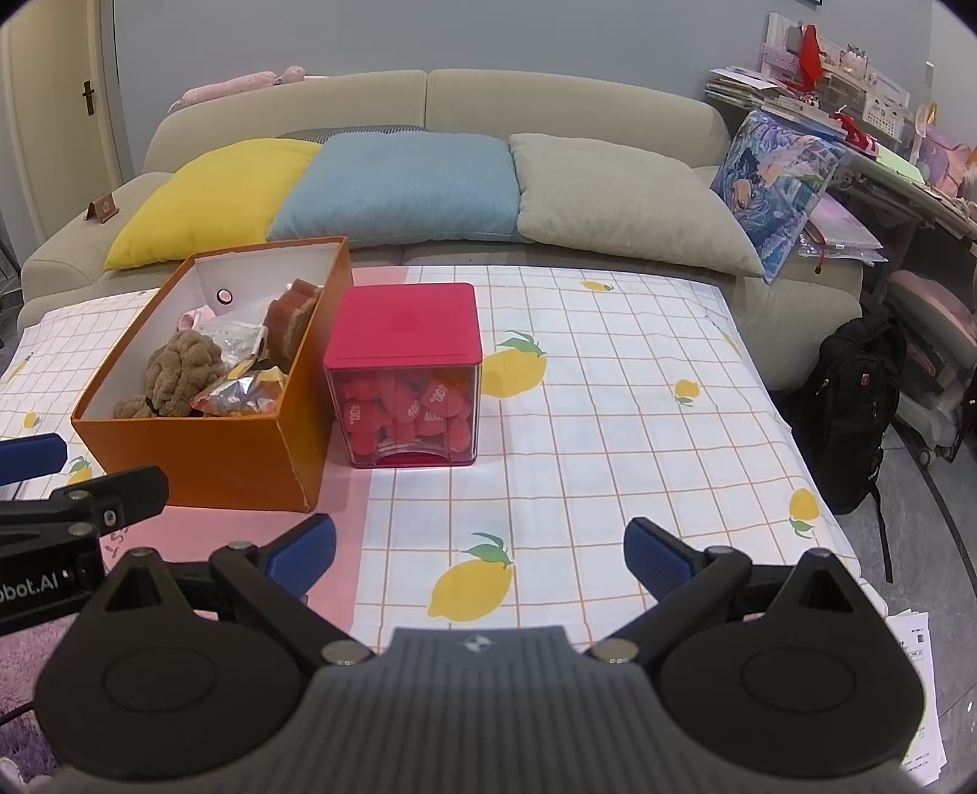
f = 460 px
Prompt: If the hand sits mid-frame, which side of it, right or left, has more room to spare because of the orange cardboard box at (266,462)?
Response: right

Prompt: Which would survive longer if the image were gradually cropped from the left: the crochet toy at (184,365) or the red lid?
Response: the red lid

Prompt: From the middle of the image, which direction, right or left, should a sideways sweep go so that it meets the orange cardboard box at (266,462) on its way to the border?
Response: left

